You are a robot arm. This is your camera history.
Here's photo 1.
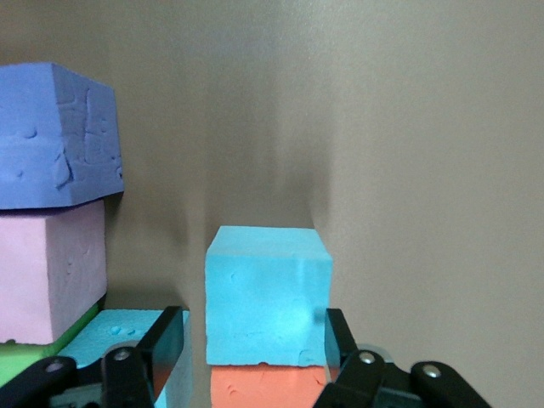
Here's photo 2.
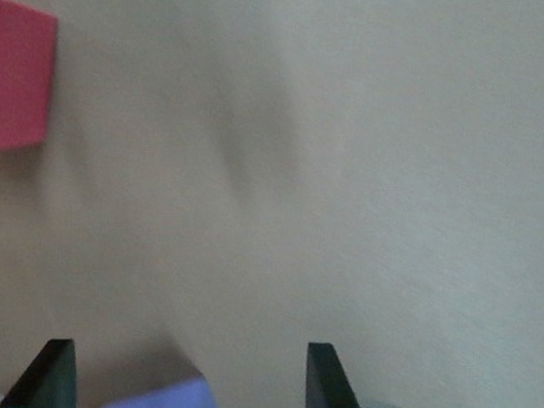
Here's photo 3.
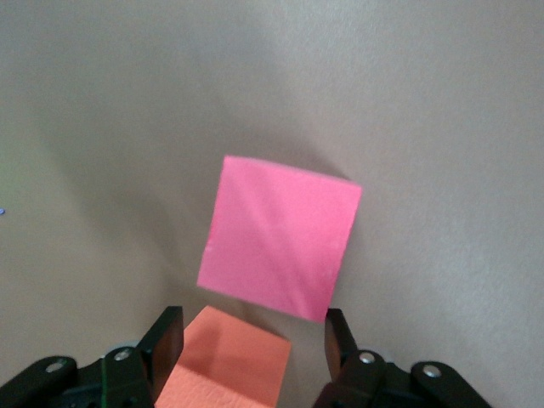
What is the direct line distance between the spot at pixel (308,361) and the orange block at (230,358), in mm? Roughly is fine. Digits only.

57

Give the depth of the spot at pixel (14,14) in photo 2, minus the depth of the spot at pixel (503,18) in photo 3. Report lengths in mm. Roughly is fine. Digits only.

36

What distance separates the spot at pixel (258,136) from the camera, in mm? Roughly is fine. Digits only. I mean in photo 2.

250

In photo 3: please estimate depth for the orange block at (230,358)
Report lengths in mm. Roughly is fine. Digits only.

175

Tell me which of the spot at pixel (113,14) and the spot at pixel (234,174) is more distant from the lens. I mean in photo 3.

spot at pixel (113,14)

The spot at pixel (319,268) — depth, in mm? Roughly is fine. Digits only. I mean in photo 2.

261

